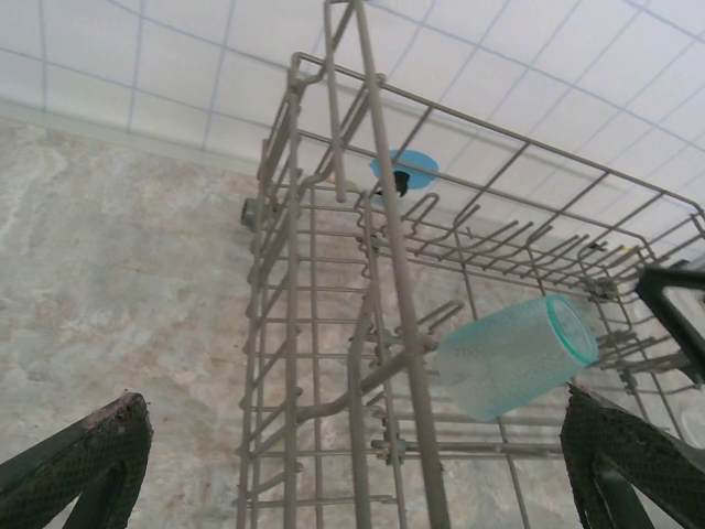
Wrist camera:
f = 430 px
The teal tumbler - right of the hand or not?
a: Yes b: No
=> a: Yes
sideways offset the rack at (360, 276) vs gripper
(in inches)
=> 0.3 in right.
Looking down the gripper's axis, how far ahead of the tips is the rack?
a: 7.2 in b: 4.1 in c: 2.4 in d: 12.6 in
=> d: 12.6 in
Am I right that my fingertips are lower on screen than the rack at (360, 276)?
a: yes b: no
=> a: yes
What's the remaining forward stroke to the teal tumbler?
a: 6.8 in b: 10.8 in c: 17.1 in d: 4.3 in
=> a: 6.8 in
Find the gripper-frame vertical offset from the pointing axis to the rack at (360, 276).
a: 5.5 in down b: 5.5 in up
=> a: 5.5 in down
